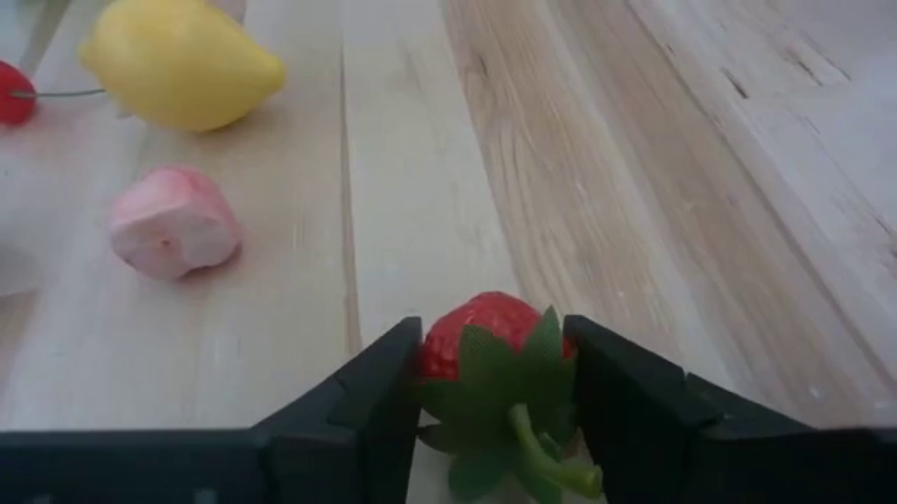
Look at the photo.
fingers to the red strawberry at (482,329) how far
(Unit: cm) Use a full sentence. The red strawberry at (482,329) is located 2.5 cm from the end effector's fingertips.
